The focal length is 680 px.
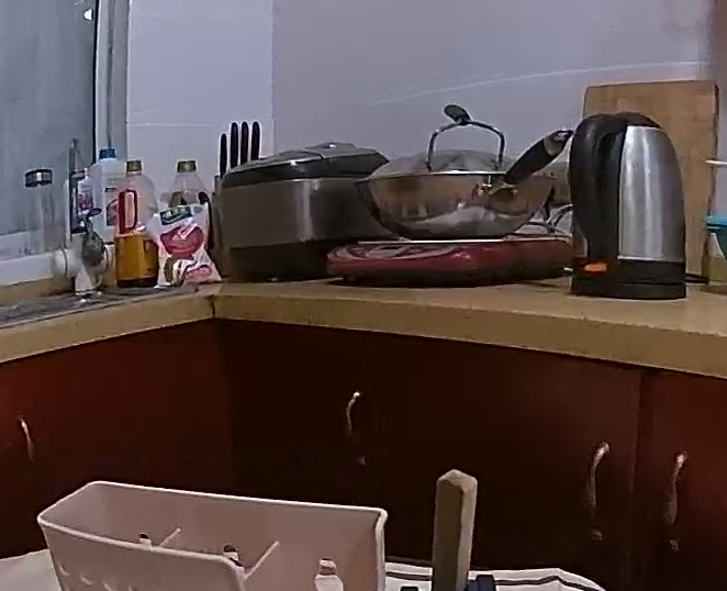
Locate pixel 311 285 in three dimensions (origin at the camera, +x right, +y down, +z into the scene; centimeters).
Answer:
(-8.1, -1.7, 105.5)

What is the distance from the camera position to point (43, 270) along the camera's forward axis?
1.413 metres

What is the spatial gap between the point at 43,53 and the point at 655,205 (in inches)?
62.28

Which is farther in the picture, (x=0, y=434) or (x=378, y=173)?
(x=378, y=173)

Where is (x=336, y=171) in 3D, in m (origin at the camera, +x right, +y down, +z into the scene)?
(-0.050, -0.222, 1.196)

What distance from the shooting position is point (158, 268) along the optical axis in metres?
1.329

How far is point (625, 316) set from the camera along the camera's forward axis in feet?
2.037

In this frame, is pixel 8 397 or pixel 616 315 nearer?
pixel 616 315

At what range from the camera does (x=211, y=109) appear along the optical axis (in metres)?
1.738

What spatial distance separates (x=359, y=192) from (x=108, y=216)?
578mm

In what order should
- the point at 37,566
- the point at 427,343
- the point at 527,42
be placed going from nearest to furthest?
the point at 37,566 → the point at 427,343 → the point at 527,42

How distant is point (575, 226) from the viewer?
2.646 feet

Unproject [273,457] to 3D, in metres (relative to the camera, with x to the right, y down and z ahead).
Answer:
(-0.144, 0.251, 1.035)

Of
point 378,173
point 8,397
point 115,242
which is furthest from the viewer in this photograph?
point 115,242

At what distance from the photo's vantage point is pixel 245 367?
106.3 centimetres

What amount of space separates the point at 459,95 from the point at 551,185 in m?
0.476

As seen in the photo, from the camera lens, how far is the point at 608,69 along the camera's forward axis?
116.3 centimetres

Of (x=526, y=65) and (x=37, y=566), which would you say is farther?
(x=526, y=65)

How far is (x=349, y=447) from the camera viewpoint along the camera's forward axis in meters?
0.897

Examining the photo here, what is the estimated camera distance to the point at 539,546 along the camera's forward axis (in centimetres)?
67.9

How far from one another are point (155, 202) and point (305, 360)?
2.187 feet

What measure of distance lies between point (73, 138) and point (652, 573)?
1684 mm

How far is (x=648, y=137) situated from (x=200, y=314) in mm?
714
